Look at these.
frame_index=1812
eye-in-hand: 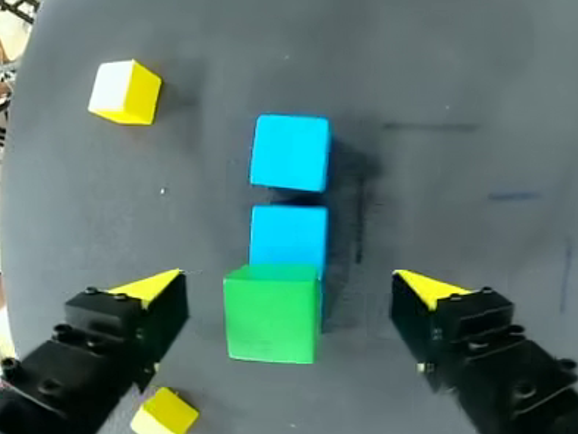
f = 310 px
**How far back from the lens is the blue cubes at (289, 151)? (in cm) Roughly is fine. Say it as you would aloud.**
twelve centimetres

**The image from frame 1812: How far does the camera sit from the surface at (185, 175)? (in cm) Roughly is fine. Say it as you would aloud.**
seventeen centimetres

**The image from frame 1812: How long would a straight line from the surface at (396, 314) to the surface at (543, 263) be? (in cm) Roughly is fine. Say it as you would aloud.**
eleven centimetres

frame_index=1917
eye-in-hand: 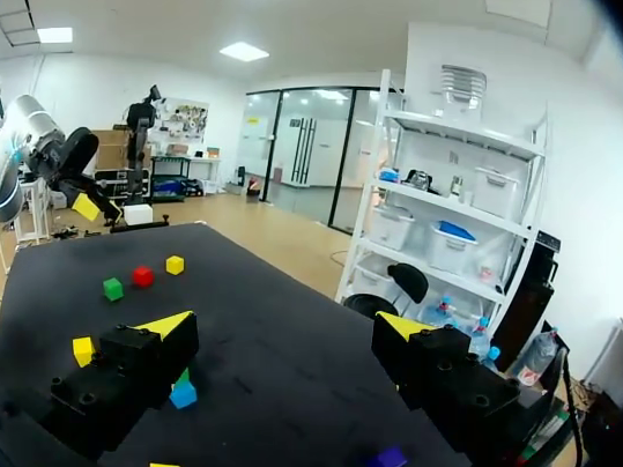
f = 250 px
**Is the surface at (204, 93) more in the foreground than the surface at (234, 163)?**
yes

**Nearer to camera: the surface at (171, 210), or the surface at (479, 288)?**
the surface at (479, 288)

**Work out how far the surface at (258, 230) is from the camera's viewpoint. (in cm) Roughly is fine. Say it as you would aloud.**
three hundred eight centimetres

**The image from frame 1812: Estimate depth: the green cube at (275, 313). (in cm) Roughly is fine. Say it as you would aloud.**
ten centimetres

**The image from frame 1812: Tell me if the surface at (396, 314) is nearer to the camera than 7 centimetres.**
no

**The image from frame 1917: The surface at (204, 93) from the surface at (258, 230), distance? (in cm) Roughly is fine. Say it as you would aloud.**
three hundred four centimetres

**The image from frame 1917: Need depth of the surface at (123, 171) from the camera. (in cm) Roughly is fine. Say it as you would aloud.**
two hundred fifty-three centimetres

